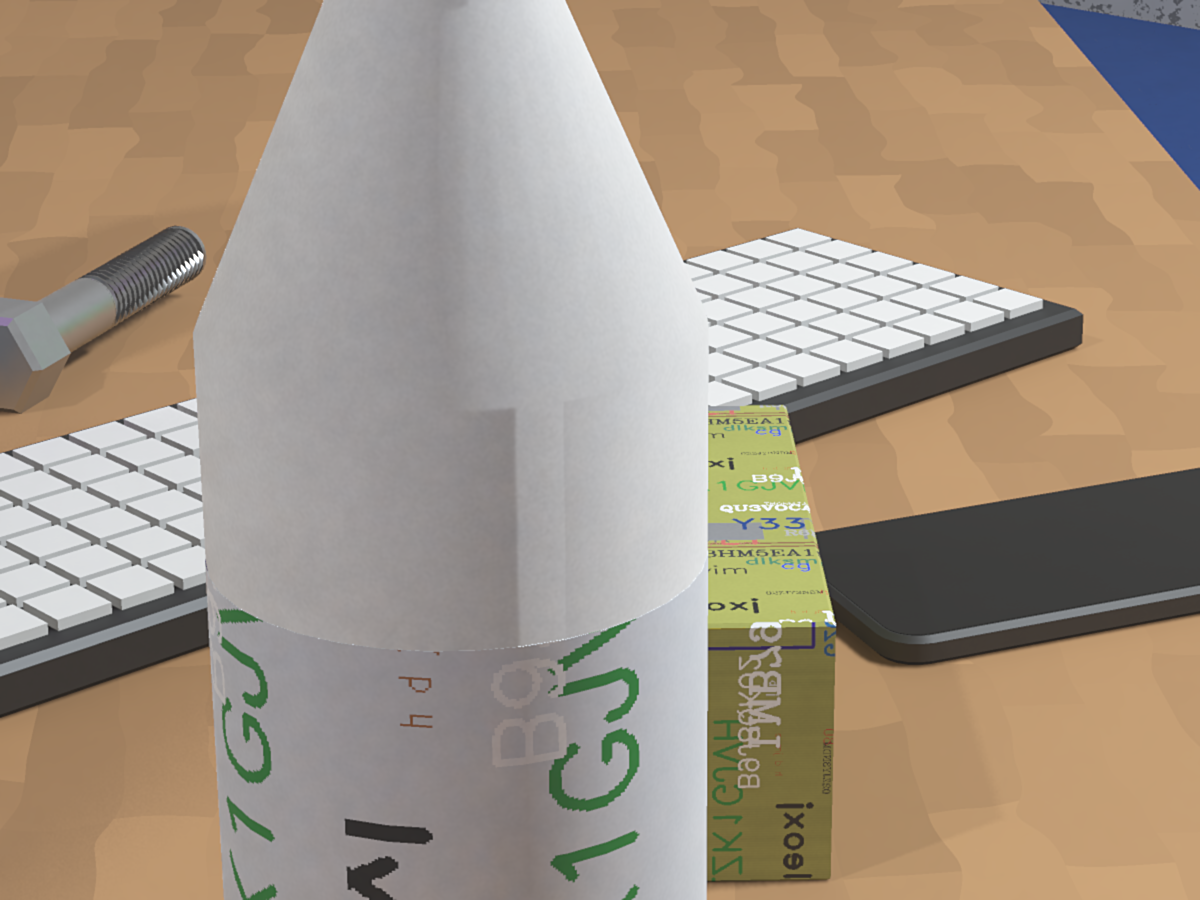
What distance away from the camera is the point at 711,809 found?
2.239 feet

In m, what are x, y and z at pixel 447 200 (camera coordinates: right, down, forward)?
(-0.021, -0.034, 0.430)

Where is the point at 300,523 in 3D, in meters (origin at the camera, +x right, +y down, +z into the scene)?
(-0.042, 0.010, 0.441)

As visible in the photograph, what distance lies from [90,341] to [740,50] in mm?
467

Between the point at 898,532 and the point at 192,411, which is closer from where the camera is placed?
the point at 898,532

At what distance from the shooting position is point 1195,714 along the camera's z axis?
30.20 inches

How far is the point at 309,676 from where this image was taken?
0.45m

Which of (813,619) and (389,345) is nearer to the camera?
(389,345)

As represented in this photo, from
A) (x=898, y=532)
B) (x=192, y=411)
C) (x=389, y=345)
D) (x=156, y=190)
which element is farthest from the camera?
(x=156, y=190)

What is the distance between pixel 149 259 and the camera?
104.7cm

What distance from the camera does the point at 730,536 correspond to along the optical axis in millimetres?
713

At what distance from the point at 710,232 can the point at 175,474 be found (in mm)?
329

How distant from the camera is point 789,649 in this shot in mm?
669

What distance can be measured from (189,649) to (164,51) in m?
0.67

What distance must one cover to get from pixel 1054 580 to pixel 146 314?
14.72 inches

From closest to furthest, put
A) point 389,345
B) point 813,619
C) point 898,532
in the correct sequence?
point 389,345 → point 813,619 → point 898,532

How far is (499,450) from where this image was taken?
1.417ft

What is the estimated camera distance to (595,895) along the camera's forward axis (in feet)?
1.52

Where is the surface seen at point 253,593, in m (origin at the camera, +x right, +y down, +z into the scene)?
(-0.050, 0.021, 0.452)

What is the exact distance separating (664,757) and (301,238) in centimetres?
9.5

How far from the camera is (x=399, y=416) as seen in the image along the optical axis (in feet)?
1.41

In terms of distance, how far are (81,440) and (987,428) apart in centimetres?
27.2

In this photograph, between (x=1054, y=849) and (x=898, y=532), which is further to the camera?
(x=898, y=532)
